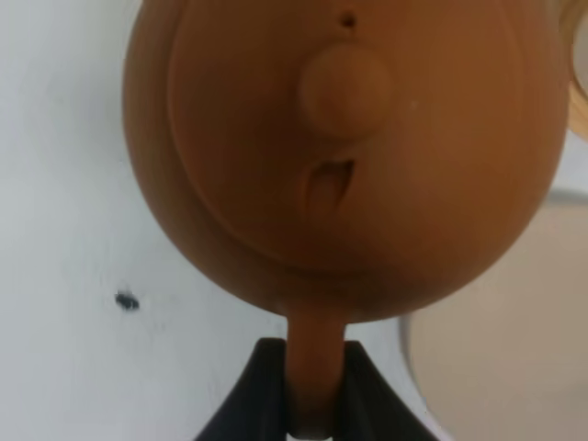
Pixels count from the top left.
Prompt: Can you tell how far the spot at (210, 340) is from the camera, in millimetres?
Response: 258mm

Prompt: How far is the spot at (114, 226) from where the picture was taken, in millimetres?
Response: 272mm

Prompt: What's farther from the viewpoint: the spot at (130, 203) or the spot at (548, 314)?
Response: the spot at (130, 203)

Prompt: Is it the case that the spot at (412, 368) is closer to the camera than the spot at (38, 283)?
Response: yes

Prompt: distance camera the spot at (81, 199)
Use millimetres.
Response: 278mm

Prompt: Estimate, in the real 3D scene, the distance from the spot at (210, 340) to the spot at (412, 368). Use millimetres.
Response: 91mm

